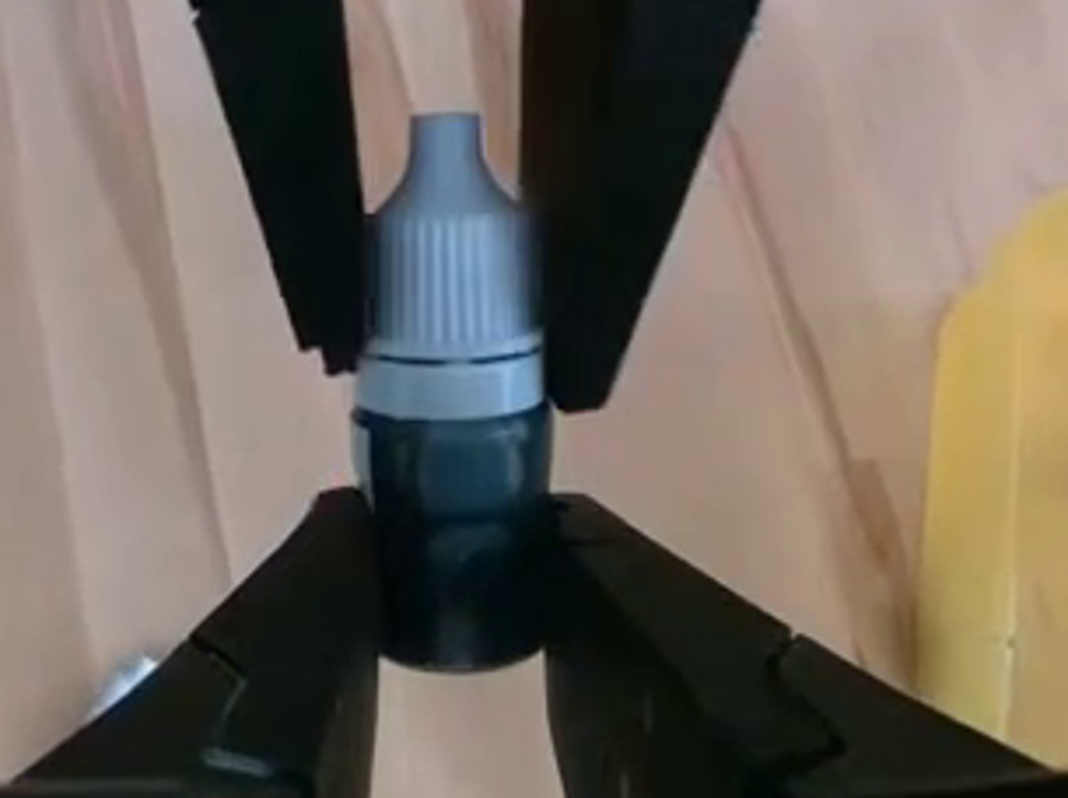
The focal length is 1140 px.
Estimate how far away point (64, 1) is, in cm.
39.6
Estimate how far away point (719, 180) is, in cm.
36.4
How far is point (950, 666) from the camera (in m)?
0.31
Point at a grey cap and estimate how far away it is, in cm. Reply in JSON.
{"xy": [442, 264], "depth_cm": 9.5}
